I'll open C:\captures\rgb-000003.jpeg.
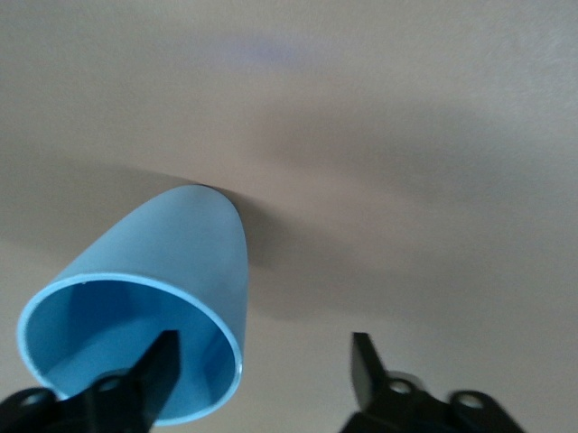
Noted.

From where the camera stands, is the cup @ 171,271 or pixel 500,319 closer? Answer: The cup @ 171,271
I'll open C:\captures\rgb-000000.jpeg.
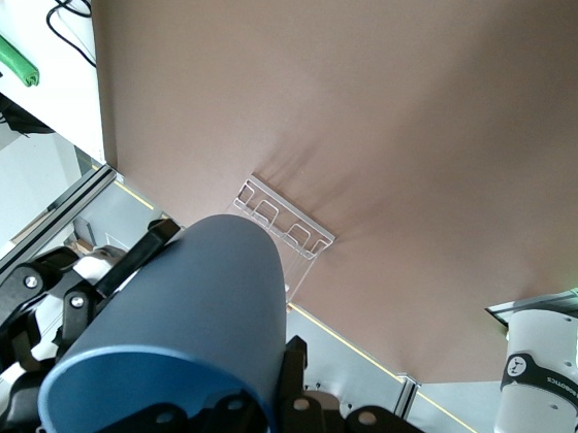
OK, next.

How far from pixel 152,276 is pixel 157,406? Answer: About 5.0 centimetres
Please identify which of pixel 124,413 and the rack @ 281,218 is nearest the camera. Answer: Pixel 124,413
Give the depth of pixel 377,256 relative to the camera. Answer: About 85.8 centimetres
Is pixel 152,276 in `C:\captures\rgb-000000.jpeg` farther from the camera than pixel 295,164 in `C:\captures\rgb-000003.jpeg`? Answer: Nope
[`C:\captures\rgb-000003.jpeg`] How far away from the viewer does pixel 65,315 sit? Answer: About 13.9 centimetres
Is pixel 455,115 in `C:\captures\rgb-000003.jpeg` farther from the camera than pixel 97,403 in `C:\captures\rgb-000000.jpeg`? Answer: Yep
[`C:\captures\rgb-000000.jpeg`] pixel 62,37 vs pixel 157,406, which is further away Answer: Pixel 62,37
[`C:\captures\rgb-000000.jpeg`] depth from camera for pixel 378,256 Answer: About 85.6 centimetres
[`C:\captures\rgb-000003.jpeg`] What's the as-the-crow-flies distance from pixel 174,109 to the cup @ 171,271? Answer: About 10.6 centimetres
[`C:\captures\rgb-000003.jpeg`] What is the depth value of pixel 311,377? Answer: About 27.8 centimetres
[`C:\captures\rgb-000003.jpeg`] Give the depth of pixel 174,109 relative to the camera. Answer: About 18.7 centimetres
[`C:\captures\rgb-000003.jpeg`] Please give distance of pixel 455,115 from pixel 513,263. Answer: About 11.0 centimetres
